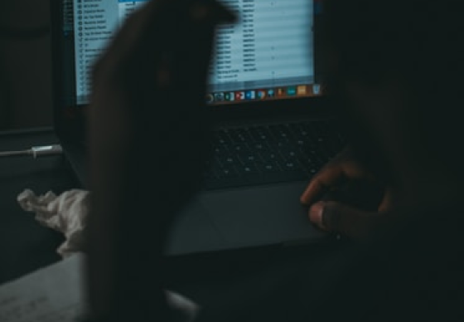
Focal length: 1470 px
- Compute the depth of the crumpled white tissue located at x=60, y=215 in camera coordinates. Give it in feet. A rough figure will do.
- 5 feet
